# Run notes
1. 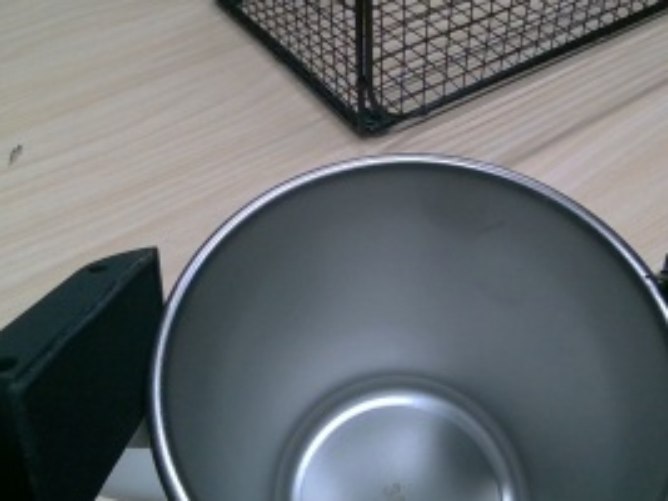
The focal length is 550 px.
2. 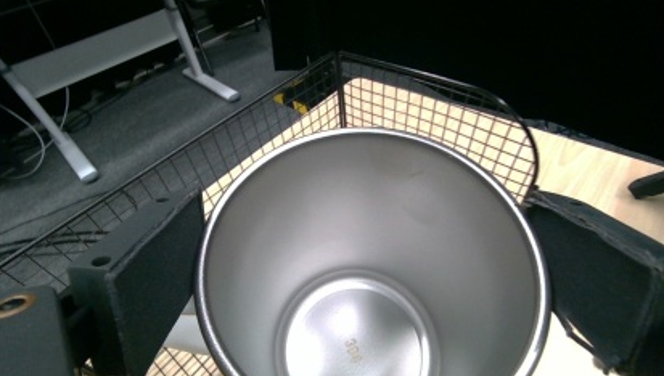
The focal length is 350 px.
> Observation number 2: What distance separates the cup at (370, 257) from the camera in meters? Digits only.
0.118
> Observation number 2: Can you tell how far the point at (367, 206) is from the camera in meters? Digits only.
0.113
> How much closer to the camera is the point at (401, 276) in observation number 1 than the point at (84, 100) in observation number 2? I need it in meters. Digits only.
1.869
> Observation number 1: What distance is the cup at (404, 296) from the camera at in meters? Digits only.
0.111
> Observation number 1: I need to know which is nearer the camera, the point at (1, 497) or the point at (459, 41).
point at (1, 497)
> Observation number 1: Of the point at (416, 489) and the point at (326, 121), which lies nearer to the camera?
point at (416, 489)
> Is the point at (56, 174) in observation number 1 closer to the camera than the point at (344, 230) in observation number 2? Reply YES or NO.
NO
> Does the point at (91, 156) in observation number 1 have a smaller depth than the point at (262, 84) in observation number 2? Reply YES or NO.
YES
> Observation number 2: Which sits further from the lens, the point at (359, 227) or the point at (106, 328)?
point at (359, 227)
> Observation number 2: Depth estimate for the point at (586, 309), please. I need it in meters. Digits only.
0.072
